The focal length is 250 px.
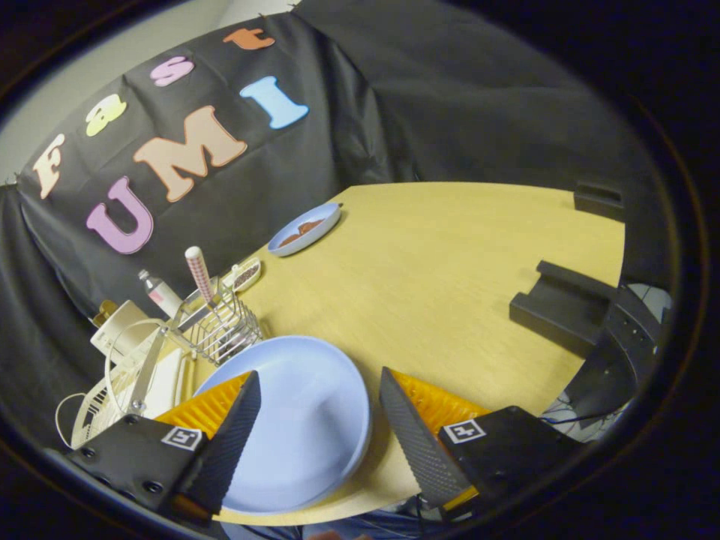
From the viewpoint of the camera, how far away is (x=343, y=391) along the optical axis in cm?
17.1

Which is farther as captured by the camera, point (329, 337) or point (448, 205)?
point (448, 205)

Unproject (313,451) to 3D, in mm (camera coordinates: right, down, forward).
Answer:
(-27, 153, 131)

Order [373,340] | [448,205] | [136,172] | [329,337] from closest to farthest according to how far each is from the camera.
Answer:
[373,340] < [329,337] < [448,205] < [136,172]

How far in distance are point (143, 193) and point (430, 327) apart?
1058 millimetres

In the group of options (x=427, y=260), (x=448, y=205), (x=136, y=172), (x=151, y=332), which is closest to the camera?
(x=427, y=260)

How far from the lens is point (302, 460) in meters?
0.124

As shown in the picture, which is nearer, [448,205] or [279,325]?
[279,325]

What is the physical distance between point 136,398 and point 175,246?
0.827 meters

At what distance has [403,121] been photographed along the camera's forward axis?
30.64 inches

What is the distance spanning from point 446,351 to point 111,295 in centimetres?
123.8

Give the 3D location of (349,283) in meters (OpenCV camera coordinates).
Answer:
(-0.013, 0.020, 0.324)

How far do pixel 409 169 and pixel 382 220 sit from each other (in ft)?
1.971

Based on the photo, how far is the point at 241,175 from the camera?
0.768 metres

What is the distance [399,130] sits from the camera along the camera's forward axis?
824 mm

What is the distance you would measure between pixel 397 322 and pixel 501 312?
98mm

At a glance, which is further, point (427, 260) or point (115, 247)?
point (115, 247)

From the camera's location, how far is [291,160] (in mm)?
809

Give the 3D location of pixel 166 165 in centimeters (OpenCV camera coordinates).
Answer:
(-70.8, -47.8, 63.1)

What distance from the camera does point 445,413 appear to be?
8.9 cm

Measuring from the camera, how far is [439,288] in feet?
0.784

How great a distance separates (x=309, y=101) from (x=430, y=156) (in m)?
0.525

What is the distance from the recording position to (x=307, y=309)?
31.6cm
